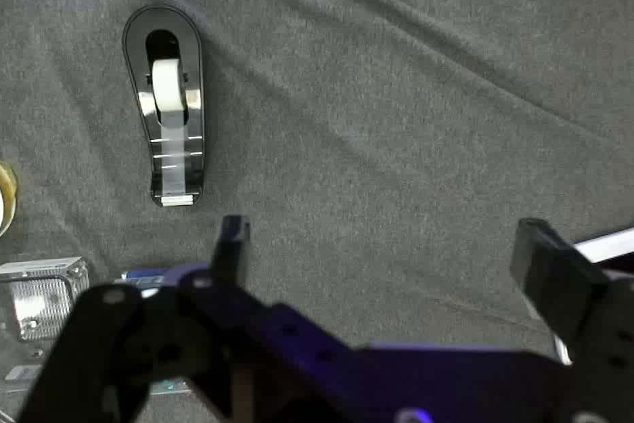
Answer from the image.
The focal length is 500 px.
Would a person facing the camera need to reach to their left to get the black tape dispenser?
Answer:
no
Could the gripper sweep through the whole left half of the photo and hit the black tape dispenser?
Answer:
yes
